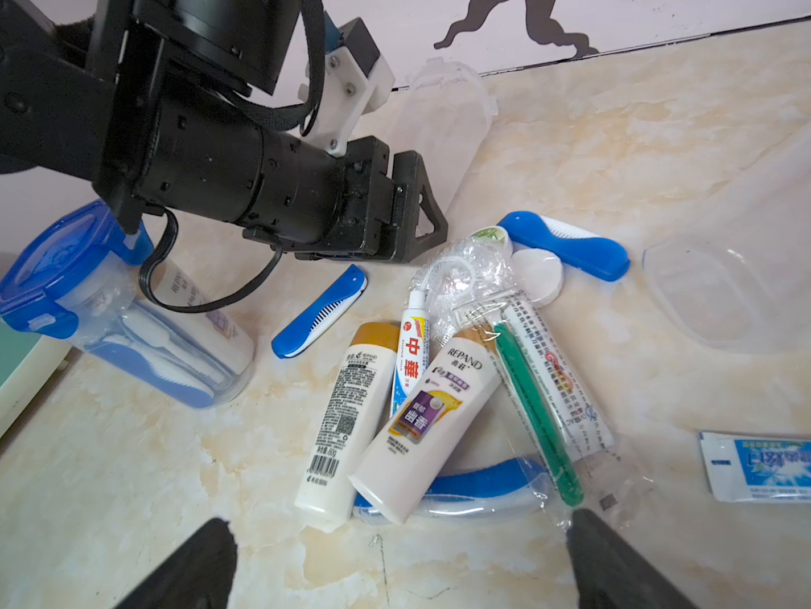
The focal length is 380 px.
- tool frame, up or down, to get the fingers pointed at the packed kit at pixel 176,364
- Down.
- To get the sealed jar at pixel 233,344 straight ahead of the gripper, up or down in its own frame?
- Down.
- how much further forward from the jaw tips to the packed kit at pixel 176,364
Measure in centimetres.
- About 16.9cm.
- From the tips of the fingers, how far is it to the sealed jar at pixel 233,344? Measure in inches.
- About 10.1in.
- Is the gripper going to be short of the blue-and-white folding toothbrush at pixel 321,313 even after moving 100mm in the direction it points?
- Yes.
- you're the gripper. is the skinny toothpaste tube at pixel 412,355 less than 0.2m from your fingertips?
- Yes.
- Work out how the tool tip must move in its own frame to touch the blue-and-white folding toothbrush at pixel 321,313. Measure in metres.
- Left by 0.069m / down by 0.053m / forward by 0.230m.
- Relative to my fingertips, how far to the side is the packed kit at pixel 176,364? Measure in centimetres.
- Left by 16.3cm.
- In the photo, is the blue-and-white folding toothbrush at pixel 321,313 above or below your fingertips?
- Above.
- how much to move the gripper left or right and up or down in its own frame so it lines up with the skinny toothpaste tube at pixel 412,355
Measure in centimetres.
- Right by 0.6cm / down by 4.4cm.
